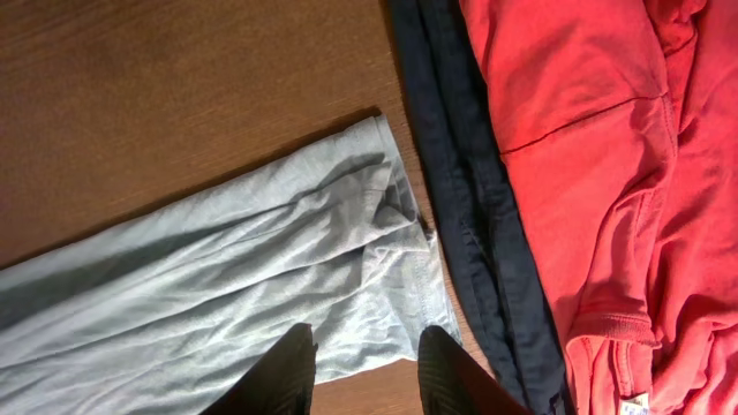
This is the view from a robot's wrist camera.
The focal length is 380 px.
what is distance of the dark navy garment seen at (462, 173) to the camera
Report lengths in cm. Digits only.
25.1
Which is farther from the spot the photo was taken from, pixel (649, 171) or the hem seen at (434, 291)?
hem seen at (434, 291)
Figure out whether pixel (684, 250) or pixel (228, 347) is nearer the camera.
pixel (684, 250)
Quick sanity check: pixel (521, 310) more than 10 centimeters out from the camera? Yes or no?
Yes.
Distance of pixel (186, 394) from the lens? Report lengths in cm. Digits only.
31.9
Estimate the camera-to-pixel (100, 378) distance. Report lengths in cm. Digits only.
31.4
